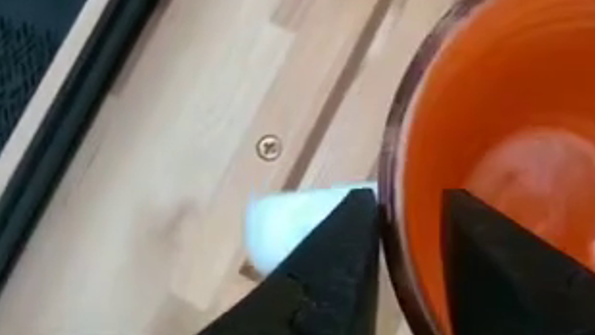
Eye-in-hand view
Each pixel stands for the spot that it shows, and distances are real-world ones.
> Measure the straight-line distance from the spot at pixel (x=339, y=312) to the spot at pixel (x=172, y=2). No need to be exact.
Approx. 360 mm.
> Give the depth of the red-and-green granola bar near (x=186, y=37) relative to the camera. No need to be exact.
I can't spot any red-and-green granola bar.
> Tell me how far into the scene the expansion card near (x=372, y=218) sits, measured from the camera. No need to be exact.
I can't tell, because I don't see any expansion card.
